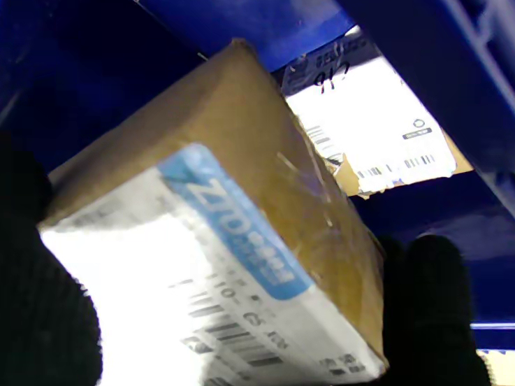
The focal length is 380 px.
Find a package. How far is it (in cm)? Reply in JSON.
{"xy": [377, 135], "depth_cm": 23.5}
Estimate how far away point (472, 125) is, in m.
0.07
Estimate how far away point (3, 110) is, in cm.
16.5
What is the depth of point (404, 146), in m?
0.24
